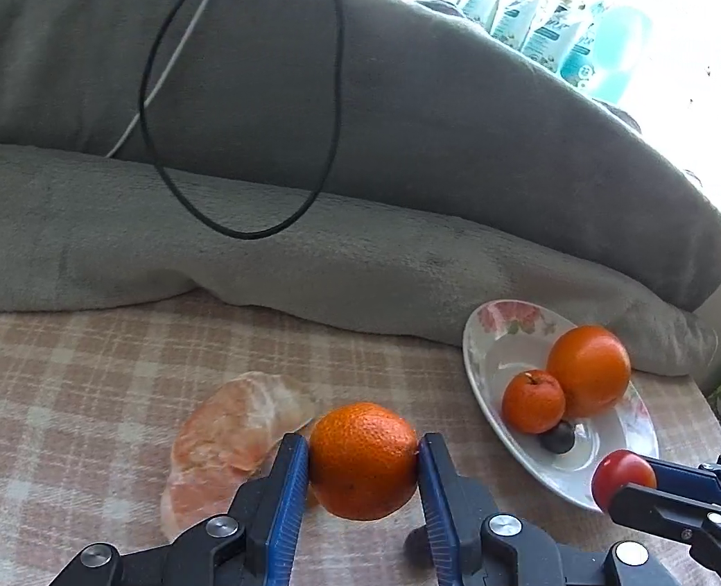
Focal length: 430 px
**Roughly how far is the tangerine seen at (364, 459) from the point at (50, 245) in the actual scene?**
Straight line: 203 millimetres.

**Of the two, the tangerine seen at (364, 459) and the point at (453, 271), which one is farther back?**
It's the point at (453, 271).

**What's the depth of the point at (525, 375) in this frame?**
246 millimetres from the camera.

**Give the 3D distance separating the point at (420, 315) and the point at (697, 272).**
Roughly 370 millimetres in a straight line.

